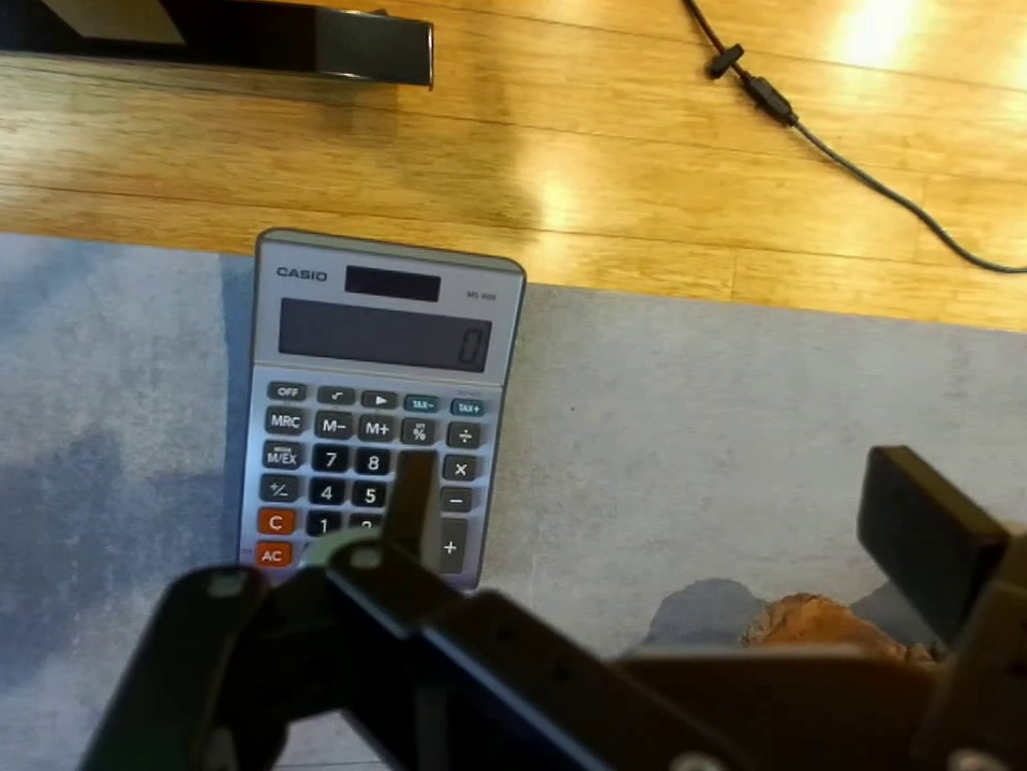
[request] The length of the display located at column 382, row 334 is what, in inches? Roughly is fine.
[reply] 3 in.
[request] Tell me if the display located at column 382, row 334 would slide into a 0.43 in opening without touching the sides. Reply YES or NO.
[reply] NO.
